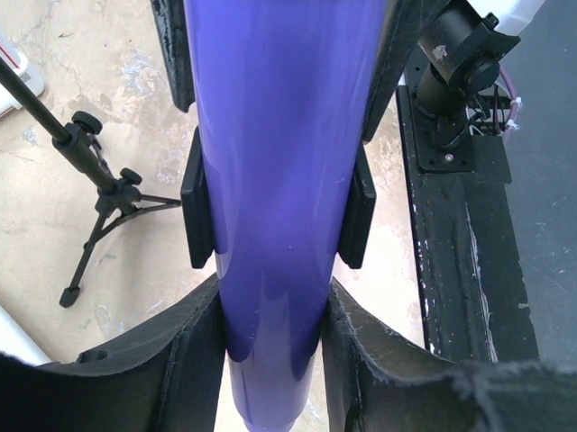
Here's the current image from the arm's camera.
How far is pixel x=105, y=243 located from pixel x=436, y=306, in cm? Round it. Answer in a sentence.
Taking depth into account, pixel x=105, y=243 and pixel x=436, y=306 are 36 centimeters apart.

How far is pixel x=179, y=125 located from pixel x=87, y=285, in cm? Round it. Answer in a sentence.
Taking depth into account, pixel x=179, y=125 and pixel x=87, y=285 are 21 centimeters apart.

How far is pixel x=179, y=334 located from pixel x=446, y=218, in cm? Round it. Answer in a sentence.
Taking depth into account, pixel x=179, y=334 and pixel x=446, y=218 are 41 centimeters apart.

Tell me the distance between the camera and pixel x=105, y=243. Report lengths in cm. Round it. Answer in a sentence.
The scene depth at pixel x=105, y=243 is 42 centimeters.

